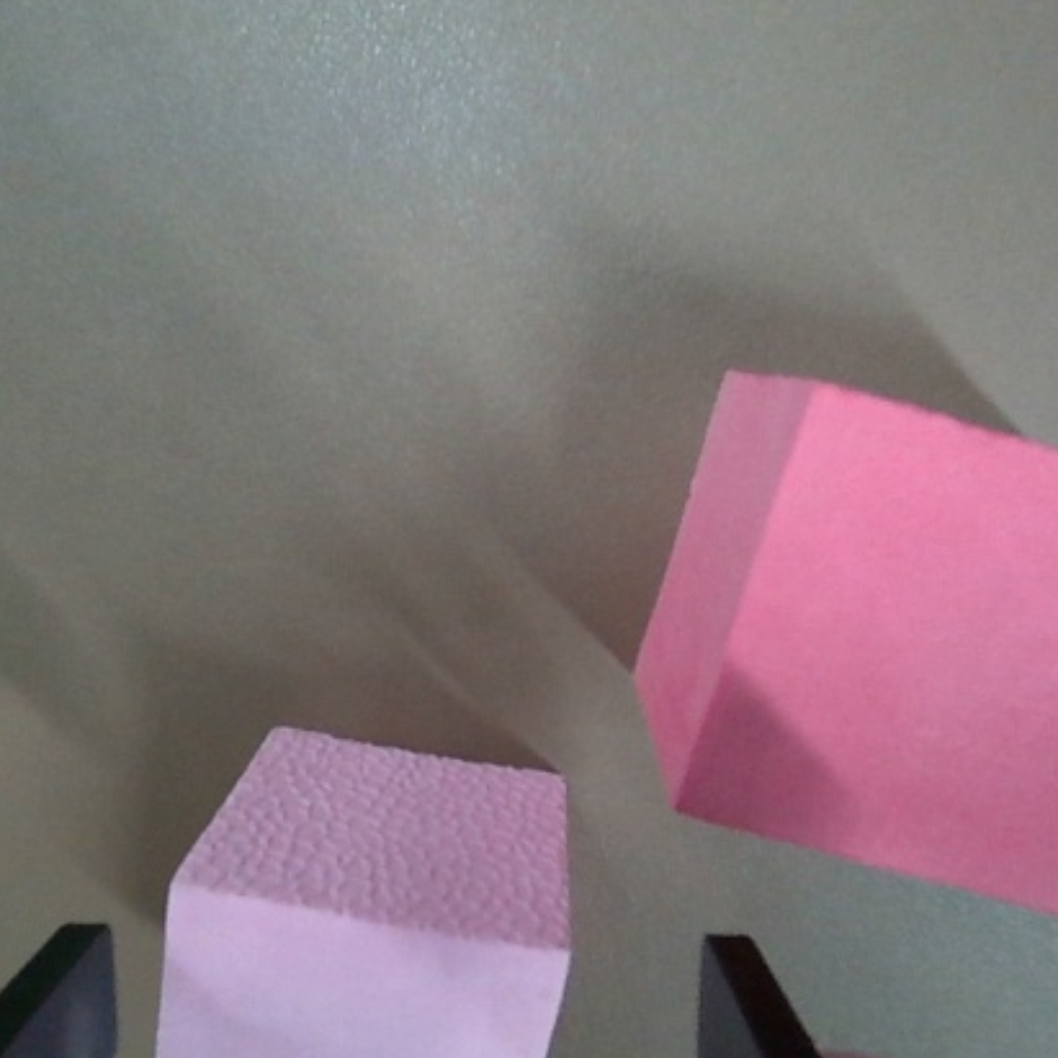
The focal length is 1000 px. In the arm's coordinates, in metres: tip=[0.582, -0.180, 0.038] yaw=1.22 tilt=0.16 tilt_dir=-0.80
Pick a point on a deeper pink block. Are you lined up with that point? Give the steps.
Deeper pink block: at (953, 652)
Where the gripper would land: (408, 985)
Offset right in the image ≈ 0.075 m
Offset up in the image ≈ 0.062 m
Image right, in the arm's axes = (cos(yaw), sin(yaw)) = (cos(1.22), sin(1.22)) = (0.344, 0.939)
Image up, in the arm's axes = (-sin(yaw), cos(yaw)) = (-0.939, 0.344)
Move = offset right * image right + offset up * image up = 0.075 * (0.344, 0.939) + 0.062 * (-0.939, 0.344) = (-0.032, 0.092) m
New position = tip + move = (0.582, -0.180) + (-0.032, 0.092) = (0.550, -0.088) m
Distance to move = sqrt((-0.032)^2 + 0.092^2) = 0.097 m
Lined up (within 0.02 m)? 0.097 >= 0.02, so no
